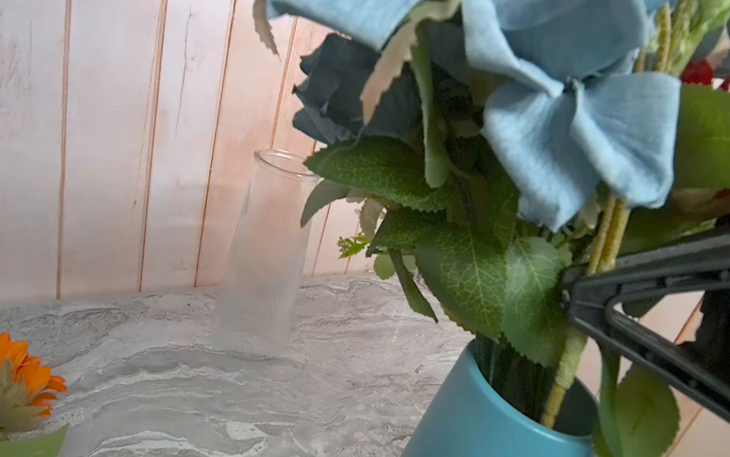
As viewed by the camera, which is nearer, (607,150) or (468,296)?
(607,150)

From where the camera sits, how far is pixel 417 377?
1.725 feet

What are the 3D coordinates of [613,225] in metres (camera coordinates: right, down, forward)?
(0.085, -0.001, 0.135)

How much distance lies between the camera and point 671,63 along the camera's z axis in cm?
11.8

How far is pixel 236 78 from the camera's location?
0.54 meters

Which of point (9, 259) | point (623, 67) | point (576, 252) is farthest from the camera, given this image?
point (9, 259)

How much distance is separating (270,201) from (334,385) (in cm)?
20.2

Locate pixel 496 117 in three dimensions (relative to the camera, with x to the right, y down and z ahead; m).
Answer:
(0.034, -0.026, 0.105)

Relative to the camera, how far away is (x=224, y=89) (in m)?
0.53

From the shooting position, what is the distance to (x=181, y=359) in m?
0.45

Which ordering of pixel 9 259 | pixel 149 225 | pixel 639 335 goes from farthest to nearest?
pixel 149 225 → pixel 9 259 → pixel 639 335

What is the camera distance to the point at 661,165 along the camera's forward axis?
10.0 centimetres

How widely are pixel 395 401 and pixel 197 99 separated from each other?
1.287 feet

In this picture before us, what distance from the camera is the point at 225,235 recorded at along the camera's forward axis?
0.60 m

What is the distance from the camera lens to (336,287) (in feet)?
2.21

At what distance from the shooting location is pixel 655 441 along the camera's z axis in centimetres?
14.0

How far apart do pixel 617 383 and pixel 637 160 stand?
0.09 metres

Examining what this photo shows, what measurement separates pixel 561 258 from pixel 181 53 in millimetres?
470

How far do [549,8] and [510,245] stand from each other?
7.4cm

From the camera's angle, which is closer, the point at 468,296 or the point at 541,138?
the point at 541,138

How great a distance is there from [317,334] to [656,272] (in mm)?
463

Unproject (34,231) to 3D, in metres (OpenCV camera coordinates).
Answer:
(-0.329, 0.005, 0.475)
